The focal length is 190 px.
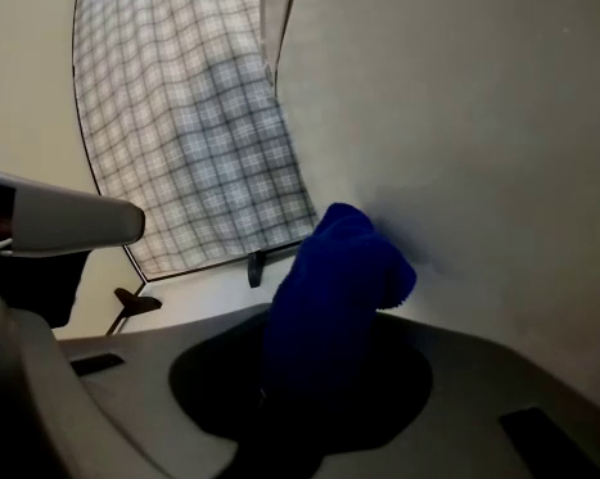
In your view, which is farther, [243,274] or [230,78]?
[243,274]

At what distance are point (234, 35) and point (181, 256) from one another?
26.08 inches

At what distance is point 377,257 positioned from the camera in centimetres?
8.0

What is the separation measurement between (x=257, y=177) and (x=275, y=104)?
20.3 cm

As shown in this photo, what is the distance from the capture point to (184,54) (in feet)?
1.103

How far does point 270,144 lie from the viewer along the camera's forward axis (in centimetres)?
46.7

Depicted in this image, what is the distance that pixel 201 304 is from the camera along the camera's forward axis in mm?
502

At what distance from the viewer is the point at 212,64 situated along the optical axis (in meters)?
0.358

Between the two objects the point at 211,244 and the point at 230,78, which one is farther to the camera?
the point at 211,244

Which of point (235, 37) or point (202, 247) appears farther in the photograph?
point (202, 247)

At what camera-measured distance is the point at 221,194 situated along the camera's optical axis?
50.1 centimetres

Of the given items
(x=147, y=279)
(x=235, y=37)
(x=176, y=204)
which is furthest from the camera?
(x=147, y=279)

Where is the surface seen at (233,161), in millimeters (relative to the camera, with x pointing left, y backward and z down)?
(186, -488, -210)

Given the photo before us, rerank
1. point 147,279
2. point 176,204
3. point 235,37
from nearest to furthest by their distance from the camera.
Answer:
point 235,37 < point 176,204 < point 147,279

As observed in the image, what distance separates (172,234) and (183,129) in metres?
0.314

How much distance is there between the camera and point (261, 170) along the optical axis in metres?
0.501

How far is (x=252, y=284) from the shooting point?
1.687 feet

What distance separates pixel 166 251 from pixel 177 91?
0.479 meters

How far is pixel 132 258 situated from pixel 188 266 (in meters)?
0.233

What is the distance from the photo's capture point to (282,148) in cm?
47.1

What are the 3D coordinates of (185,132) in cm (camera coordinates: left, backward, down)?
(31.0, -42.5, -27.2)

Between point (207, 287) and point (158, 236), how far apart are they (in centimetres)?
22.6

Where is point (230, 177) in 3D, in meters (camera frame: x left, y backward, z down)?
(0.193, -0.498, -0.165)
